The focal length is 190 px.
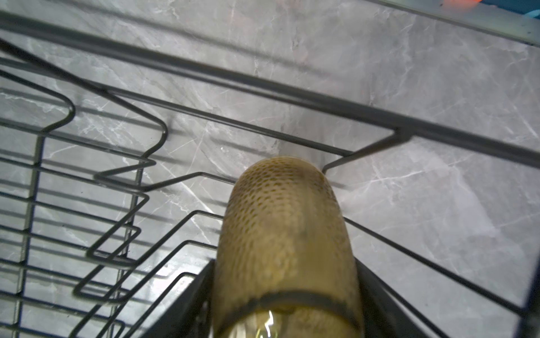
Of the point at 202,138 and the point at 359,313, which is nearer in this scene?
the point at 359,313

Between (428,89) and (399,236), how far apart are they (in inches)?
5.09

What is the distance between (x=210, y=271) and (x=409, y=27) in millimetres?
230

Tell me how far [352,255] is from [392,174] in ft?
0.406

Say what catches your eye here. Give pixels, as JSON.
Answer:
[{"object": "tumbler", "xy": [285, 228]}]

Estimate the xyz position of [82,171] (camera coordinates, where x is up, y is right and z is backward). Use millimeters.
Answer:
(-7, -171, -161)

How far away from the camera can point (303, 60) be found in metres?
0.166

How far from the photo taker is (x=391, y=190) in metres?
0.176

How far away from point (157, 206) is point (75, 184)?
0.070 meters

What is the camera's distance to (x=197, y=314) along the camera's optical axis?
74 millimetres

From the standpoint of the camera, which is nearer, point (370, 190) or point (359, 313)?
point (359, 313)

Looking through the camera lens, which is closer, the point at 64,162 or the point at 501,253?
the point at 64,162

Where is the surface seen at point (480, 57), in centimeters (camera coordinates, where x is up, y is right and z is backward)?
(9.0, 18.0, -17.2)

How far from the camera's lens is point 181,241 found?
0.168m

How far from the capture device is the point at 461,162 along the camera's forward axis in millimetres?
177

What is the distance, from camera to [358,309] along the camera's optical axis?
69 millimetres

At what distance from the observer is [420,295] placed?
18.3 centimetres

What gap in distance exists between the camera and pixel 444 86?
0.564 feet
